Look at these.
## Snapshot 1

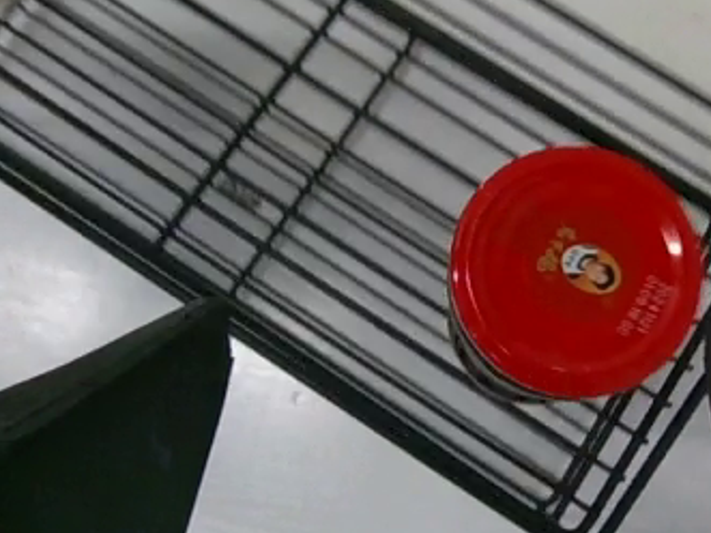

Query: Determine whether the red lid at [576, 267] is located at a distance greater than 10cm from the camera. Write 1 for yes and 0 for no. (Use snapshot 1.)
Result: 1
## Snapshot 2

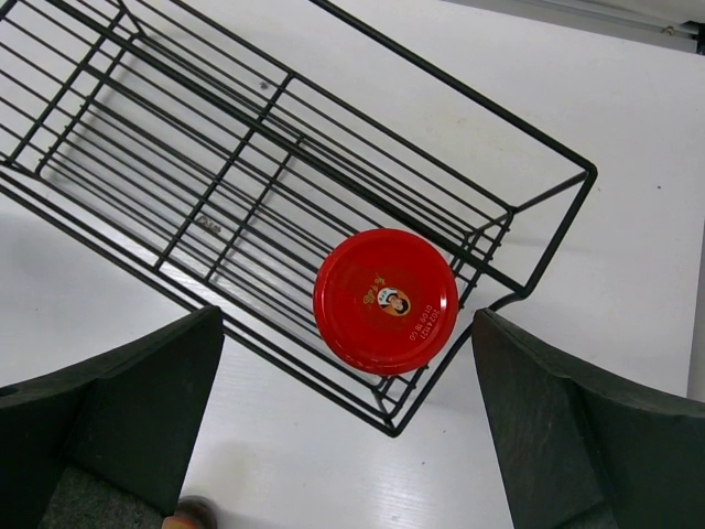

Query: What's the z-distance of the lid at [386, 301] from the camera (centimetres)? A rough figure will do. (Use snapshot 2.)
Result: About 19cm.
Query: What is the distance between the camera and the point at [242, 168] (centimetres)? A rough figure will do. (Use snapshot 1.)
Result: About 51cm.
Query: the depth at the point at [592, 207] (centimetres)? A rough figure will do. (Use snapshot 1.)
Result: About 21cm.
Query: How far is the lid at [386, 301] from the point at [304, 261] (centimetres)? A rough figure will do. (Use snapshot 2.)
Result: About 28cm.
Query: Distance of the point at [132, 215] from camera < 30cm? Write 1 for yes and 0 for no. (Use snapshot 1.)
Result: 0
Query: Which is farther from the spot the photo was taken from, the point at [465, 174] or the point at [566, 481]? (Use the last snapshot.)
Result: The point at [465, 174].
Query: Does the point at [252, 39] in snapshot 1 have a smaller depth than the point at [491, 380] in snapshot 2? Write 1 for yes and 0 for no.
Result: 0
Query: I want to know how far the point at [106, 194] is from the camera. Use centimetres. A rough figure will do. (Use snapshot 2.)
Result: About 46cm.
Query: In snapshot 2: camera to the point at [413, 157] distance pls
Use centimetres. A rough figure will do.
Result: About 49cm.
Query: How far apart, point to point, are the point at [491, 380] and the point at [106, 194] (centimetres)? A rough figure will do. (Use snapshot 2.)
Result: About 47cm.
